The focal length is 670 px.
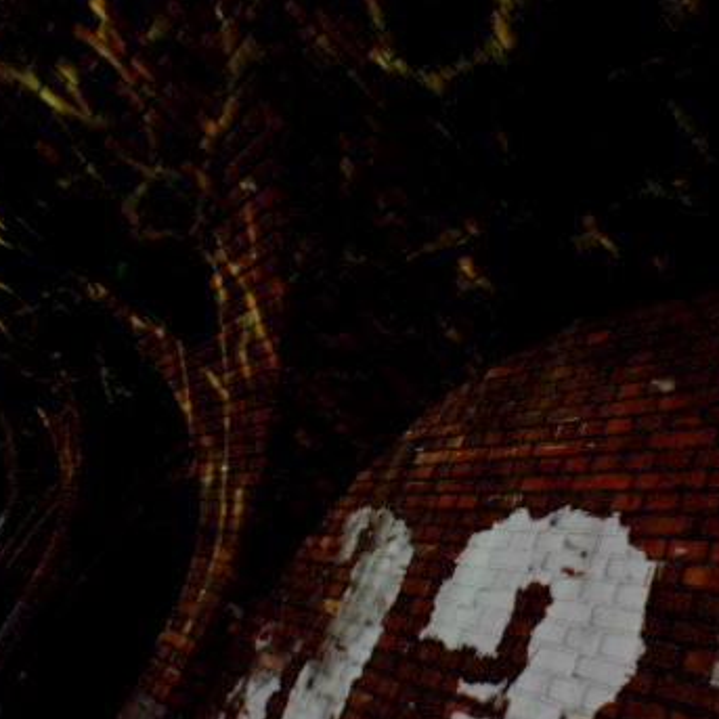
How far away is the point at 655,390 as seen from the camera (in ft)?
8.65

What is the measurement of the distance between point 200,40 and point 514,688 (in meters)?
2.88

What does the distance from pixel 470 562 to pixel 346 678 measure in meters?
0.83

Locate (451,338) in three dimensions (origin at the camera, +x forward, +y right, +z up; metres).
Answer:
(3.75, 0.54, 0.10)

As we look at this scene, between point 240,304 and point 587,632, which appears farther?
point 240,304

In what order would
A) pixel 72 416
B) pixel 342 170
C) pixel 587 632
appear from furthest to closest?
pixel 72 416
pixel 342 170
pixel 587 632

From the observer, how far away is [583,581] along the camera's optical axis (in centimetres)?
231

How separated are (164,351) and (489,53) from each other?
359 cm

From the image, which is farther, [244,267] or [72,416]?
[72,416]

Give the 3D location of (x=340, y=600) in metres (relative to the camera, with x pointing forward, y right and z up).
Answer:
(3.51, -0.08, -1.29)

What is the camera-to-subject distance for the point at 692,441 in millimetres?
2316

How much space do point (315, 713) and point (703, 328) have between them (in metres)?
2.48

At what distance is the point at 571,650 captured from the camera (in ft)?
7.10

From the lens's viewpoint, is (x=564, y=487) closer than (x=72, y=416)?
Yes

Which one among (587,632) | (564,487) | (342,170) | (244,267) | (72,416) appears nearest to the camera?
(587,632)

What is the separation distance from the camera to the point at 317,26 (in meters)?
2.78

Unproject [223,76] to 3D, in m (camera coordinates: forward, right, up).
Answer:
(3.19, -0.54, 1.19)

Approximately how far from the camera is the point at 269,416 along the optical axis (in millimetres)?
4042

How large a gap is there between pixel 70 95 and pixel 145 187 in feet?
1.66

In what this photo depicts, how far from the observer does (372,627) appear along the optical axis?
124 inches

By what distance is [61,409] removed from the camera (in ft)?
28.3

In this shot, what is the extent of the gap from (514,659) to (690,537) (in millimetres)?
799

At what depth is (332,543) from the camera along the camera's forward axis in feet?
13.0
